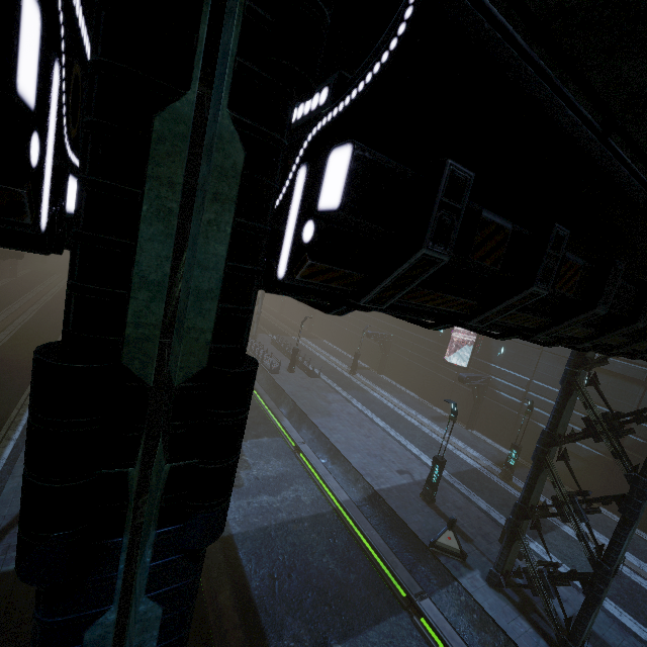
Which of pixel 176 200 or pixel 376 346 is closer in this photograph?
pixel 176 200

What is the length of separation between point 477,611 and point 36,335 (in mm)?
33424

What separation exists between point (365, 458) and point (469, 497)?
19.8 feet

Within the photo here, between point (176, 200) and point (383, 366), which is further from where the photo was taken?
point (383, 366)

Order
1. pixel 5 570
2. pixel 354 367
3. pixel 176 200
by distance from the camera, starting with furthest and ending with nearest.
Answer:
pixel 354 367 > pixel 5 570 > pixel 176 200

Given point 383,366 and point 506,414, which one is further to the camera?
point 383,366

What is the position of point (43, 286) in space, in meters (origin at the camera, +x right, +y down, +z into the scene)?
(-35.86, -4.73, 41.50)

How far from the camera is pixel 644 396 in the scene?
19406 millimetres

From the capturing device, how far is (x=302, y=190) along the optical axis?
2.12 m

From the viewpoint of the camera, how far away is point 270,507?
15.4 metres

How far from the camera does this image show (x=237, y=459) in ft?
7.35

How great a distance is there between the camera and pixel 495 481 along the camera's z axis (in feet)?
66.9

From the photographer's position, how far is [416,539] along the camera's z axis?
14352 mm

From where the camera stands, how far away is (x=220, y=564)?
11.3 m

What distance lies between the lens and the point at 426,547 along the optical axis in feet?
45.7

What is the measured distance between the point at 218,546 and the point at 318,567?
4.10 meters

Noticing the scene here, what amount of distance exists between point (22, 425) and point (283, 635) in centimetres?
1490

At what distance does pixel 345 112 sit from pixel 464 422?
31512 mm

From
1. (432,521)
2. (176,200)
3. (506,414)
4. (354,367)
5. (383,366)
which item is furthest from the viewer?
(383,366)

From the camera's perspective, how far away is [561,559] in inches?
591

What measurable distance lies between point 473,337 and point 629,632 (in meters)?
20.0

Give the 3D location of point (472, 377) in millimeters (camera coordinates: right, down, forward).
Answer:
(11840, 4295, 25688)

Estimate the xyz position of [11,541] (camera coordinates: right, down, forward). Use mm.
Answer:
(-9761, 6819, 10125)
